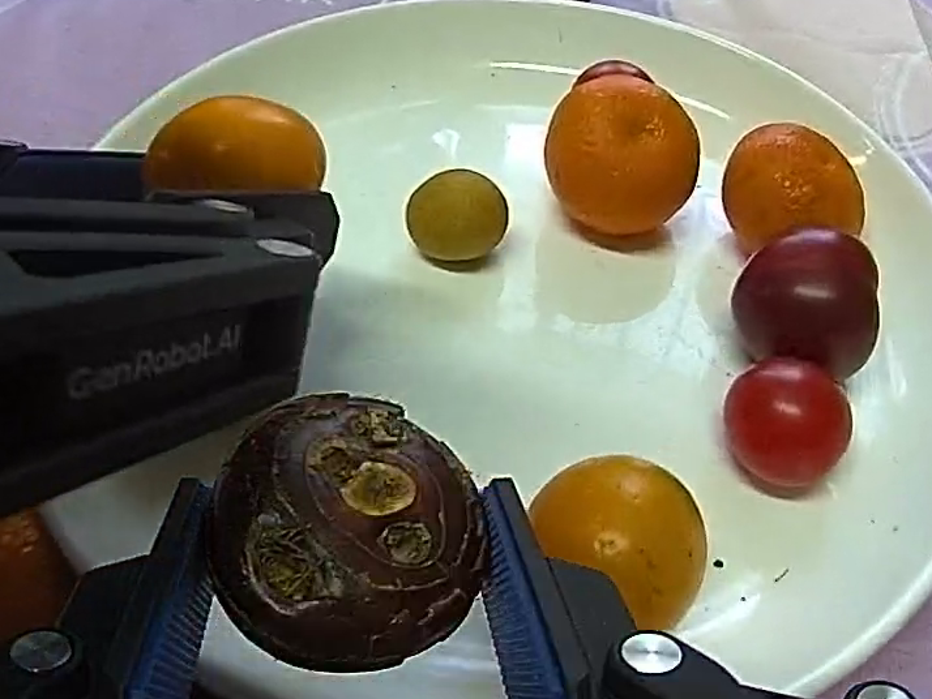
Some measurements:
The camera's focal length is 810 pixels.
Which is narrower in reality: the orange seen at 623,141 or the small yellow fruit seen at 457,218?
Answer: The small yellow fruit
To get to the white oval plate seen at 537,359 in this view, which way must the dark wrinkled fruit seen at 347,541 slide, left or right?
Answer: Right
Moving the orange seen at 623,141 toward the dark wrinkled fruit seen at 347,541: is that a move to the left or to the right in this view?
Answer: Left
